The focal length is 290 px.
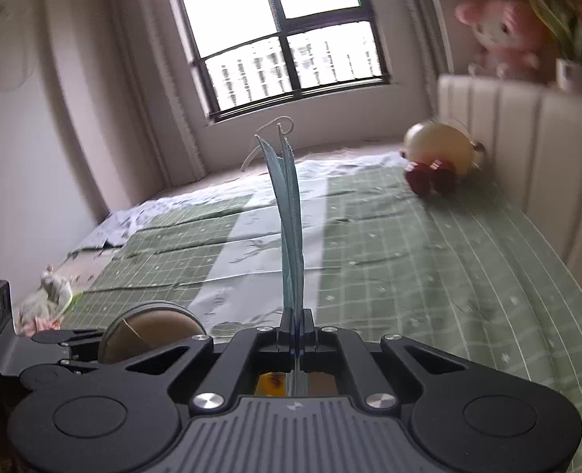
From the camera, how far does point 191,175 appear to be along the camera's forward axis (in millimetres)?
2213

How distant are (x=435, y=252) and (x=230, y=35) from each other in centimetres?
213.1

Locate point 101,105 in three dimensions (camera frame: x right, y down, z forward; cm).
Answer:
(-137.0, -95.6, 164.3)

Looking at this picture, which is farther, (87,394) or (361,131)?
(361,131)

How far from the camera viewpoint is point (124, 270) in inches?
34.70

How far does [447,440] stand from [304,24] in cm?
226.9

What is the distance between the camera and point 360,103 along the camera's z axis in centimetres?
186.8

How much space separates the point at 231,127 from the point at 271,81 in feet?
1.519

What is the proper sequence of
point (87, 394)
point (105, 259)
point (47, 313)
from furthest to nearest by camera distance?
1. point (105, 259)
2. point (47, 313)
3. point (87, 394)

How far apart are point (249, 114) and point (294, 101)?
34.9 centimetres

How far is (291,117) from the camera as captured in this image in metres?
2.005

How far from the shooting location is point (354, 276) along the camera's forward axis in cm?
58.5

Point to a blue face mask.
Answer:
(291, 232)

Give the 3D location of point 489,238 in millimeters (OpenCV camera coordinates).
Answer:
(433, 0, 534)

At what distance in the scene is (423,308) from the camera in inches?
17.84

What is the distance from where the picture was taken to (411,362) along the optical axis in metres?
0.068

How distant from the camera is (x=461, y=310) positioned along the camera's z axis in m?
0.416

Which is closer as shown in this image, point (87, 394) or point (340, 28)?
point (87, 394)
